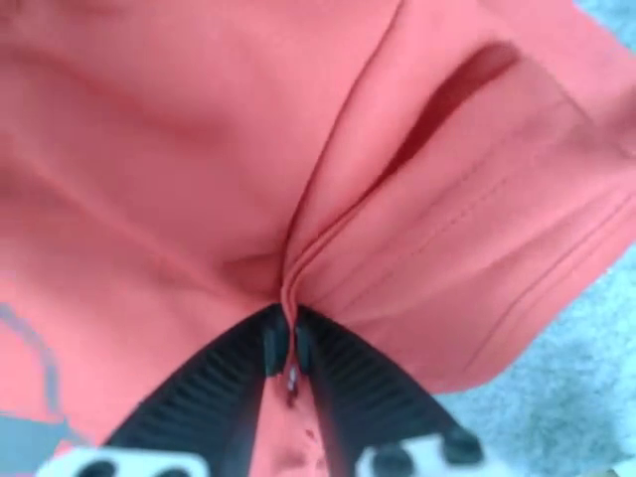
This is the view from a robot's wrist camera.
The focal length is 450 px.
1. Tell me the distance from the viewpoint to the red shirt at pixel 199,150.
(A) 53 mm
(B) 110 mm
B
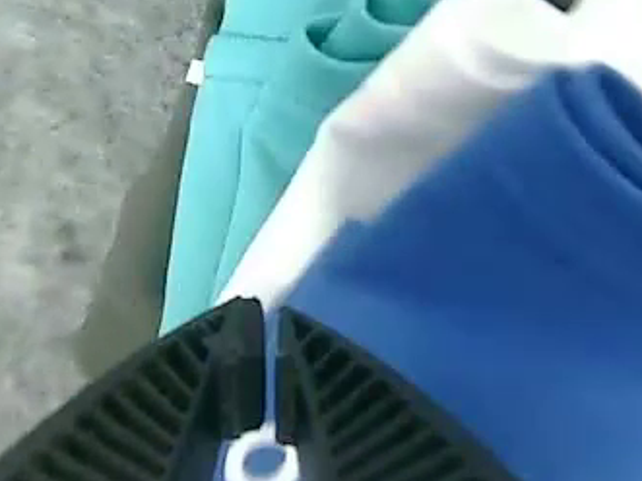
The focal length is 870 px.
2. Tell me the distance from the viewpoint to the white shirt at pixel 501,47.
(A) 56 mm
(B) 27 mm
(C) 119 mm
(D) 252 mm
C
